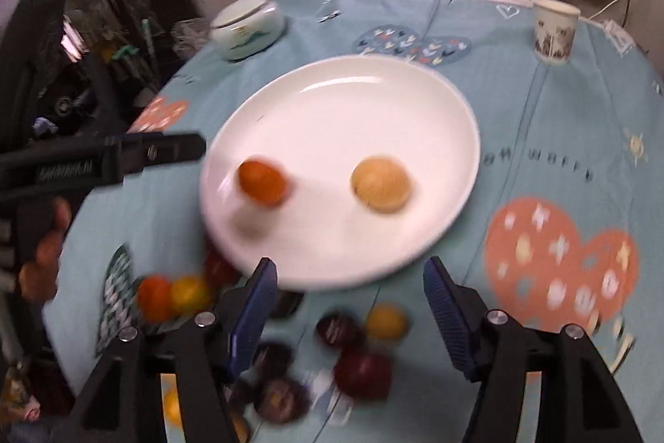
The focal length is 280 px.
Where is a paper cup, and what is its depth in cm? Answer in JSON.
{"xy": [554, 28], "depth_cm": 24.3}
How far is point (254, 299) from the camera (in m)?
0.087
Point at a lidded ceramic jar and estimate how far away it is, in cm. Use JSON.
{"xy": [246, 27], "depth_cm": 37.8}
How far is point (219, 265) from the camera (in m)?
0.206
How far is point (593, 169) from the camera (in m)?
0.195
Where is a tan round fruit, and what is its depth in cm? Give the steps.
Pixel: (381, 185)
Edges: (360, 162), (404, 206)
Apparent size = sqrt((404 - 360)^2 + (206 - 162)^2) = 62 px
Physical size ≈ 4.7 cm
Distance from the camera = focal length * physical size / apparent size = 280 * 4.7 / 62 = 21.2 cm
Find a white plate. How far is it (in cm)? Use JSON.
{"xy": [346, 106], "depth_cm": 29.3}
